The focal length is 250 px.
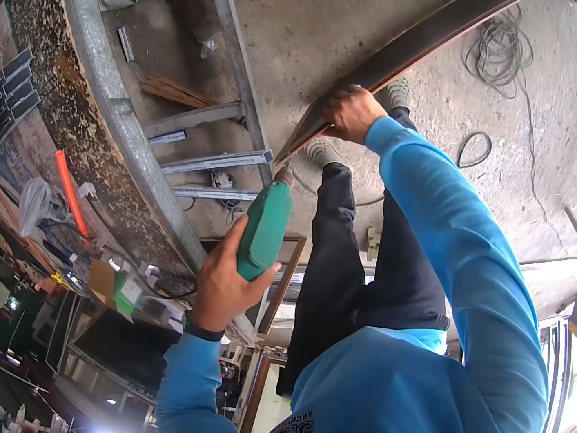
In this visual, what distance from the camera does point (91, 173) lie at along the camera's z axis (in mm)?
339

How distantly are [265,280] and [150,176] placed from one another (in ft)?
0.823

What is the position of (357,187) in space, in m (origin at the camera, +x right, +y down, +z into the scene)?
(0.333, -0.138, 1.174)

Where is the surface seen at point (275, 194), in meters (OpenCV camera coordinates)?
(-0.021, -0.035, 0.399)

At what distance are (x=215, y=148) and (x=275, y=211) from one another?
3.047 ft

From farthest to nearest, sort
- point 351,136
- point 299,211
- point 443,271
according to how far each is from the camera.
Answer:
point 299,211 > point 351,136 > point 443,271

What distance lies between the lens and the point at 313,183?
122.3 centimetres

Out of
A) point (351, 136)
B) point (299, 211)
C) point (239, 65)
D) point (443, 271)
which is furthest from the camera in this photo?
point (299, 211)

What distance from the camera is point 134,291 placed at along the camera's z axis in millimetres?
599

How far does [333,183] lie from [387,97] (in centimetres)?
38.9

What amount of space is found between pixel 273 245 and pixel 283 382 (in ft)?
1.330

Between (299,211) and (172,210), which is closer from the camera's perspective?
(172,210)

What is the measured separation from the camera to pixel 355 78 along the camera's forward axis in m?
0.846

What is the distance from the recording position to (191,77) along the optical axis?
932 mm

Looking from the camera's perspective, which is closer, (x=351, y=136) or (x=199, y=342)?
(x=199, y=342)

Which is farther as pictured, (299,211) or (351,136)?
(299,211)

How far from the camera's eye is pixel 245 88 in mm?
796

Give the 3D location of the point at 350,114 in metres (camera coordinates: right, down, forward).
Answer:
(0.107, -0.172, 0.395)

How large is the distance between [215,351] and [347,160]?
932 mm

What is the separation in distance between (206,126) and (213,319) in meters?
1.001

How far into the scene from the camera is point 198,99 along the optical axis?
991 mm

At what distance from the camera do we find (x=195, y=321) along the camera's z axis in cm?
32.7

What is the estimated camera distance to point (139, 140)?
13.10 inches
